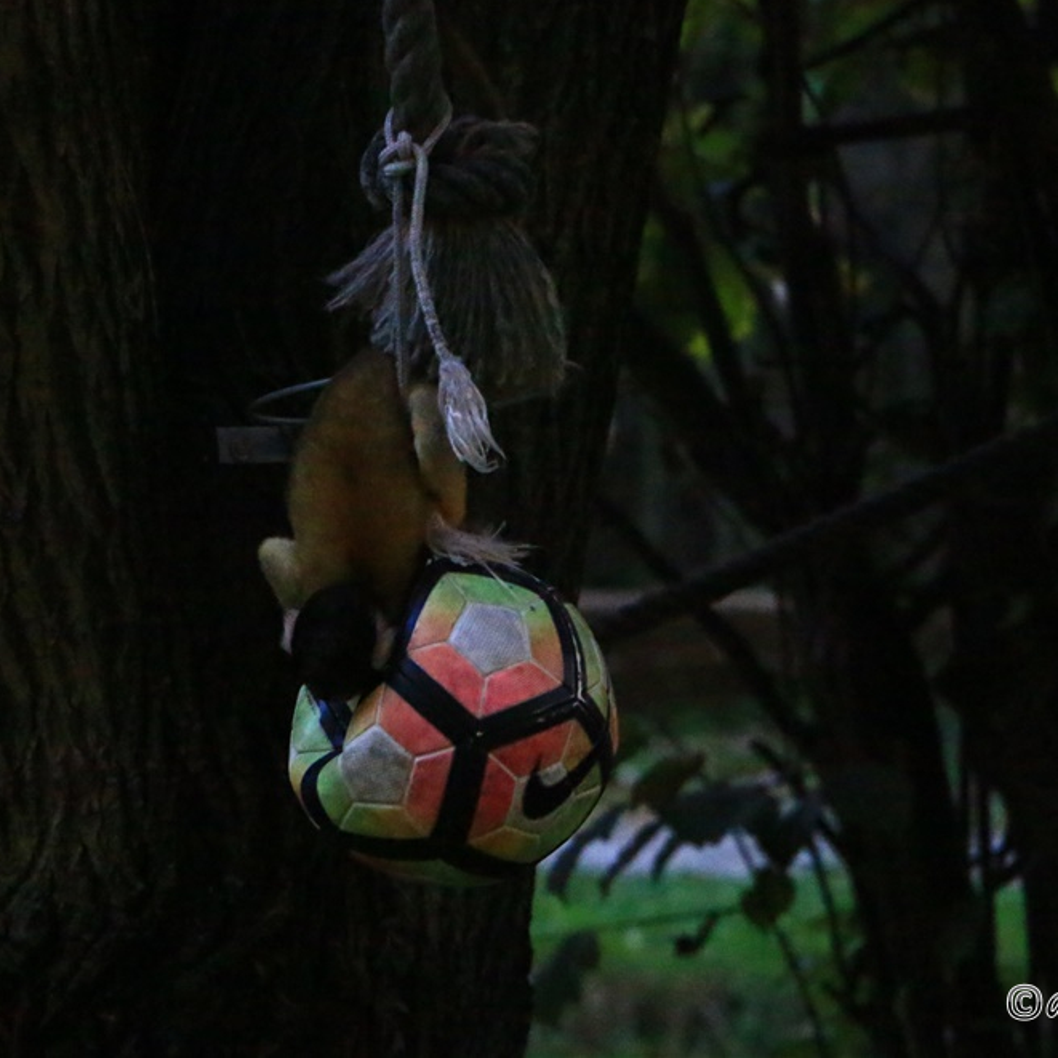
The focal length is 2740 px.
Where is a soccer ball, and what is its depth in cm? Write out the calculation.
Location: (463, 733)
Edges: (351, 849), (581, 618)
Size in pixels = √((581 − 351)² + (849 − 618)²) = 326 px
Actual size ≈ 20.7 cm
Distance = focal length × actual size / size in pixels = 2740 × 20.7 / 326 = 174.0 cm
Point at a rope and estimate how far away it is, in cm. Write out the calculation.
Location: (415, 266)
Edges: (389, 112), (476, 468)
Size in pixels = √((476 − 389)² + (468 − 112)²) = 366 px
Actual size ≈ 23.5 cm
Distance = focal length × actual size / size in pixels = 2740 × 23.5 / 366 = 175.9 cm
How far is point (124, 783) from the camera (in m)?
2.124
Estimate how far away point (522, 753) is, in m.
1.727
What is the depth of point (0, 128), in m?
2.019
